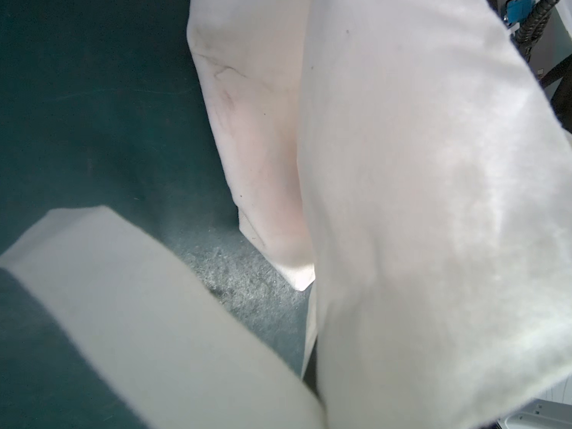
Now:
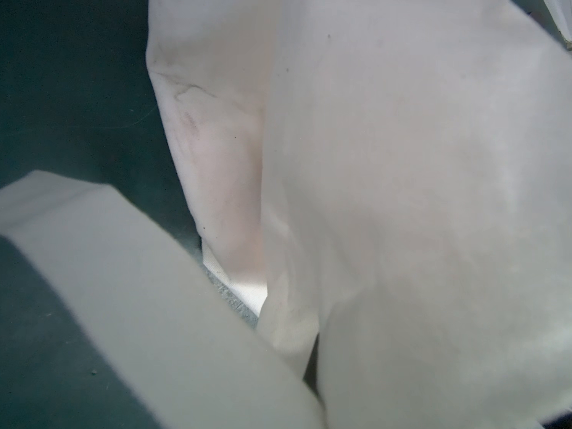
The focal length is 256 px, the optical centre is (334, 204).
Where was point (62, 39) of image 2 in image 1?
[132, 10]
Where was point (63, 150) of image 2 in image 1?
[127, 111]
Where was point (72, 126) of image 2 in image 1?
[135, 89]
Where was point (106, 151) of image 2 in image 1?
[162, 114]
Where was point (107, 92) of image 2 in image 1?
[165, 60]
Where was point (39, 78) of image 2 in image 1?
[111, 44]
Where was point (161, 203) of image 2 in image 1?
[206, 166]
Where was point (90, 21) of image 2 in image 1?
out of view
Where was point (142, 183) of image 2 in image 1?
[191, 146]
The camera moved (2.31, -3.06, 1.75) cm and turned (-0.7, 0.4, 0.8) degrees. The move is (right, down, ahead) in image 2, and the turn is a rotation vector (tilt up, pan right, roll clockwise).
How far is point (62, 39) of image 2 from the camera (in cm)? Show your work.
In image 1: (132, 10)
Lens distortion: small, but non-square pixels can throw off triangulation
Depth by eye ~ 15.3 cm
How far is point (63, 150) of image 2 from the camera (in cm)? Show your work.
In image 1: (127, 111)
Lens distortion: small
Corrected for the turn = (127, 111) rotated by (0.7, -0.4, -0.8) degrees = (122, 110)
Disparity in x = 122 - 63 = 59 px
Pixels from centre = 122 - 334 = -212 px
Depth = (focal length * move right - pixels from centre * move ahead) / disparity = (256 * 2.31 - (-212) * 1.75) / 59 = (591.36 - (-371)) / 59 = 962.36 / 59 = 16.3 cm
